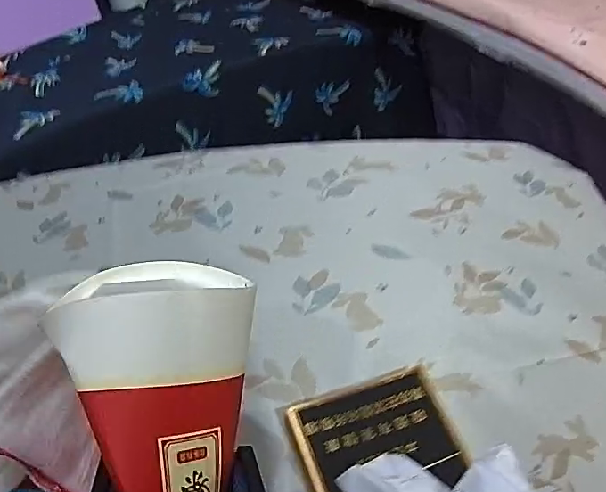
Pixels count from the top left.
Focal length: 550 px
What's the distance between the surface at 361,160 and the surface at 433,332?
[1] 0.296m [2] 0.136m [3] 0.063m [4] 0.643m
2

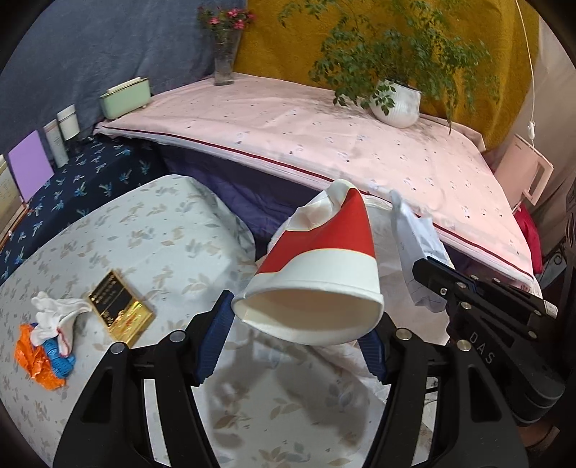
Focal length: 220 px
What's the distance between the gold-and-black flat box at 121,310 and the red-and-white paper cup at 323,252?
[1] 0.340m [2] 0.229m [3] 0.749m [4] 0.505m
2

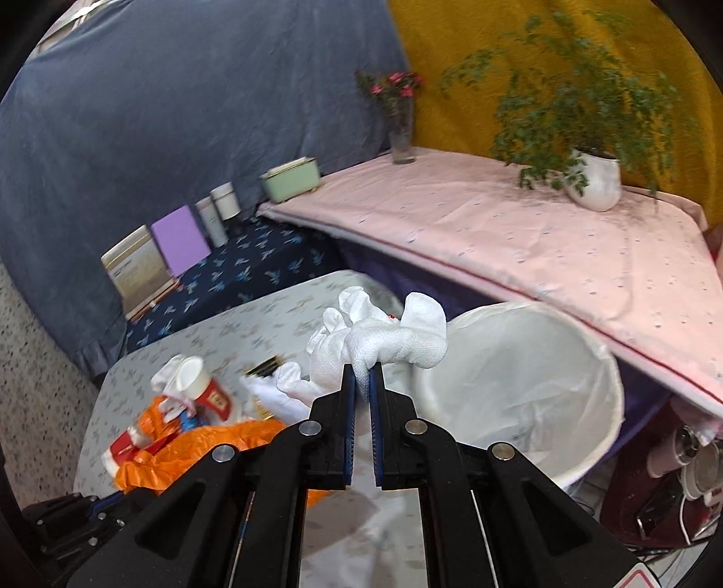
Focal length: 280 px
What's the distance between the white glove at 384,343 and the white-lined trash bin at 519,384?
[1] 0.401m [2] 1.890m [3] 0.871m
1

